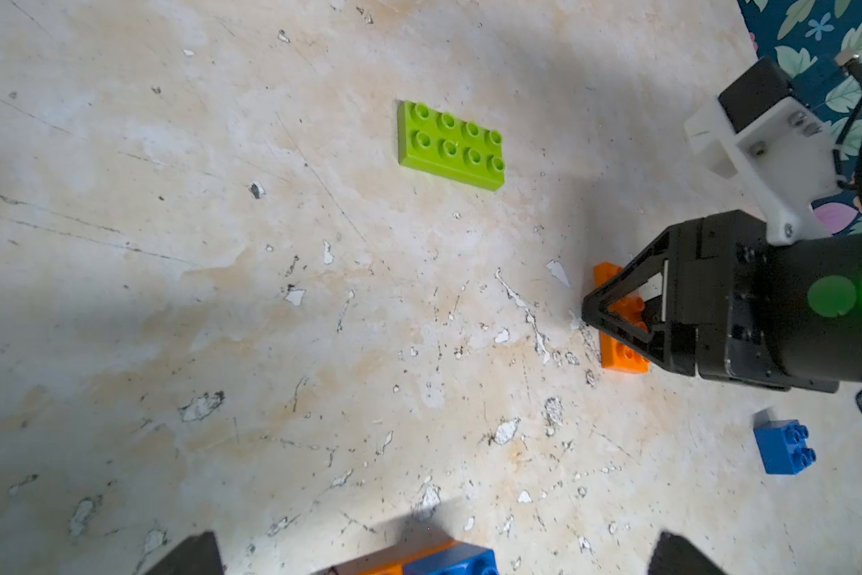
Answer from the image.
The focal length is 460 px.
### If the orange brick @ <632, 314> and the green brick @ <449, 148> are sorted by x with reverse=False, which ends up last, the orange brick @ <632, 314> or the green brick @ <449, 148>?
The orange brick.

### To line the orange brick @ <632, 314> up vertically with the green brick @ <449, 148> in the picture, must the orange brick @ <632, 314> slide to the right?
No.

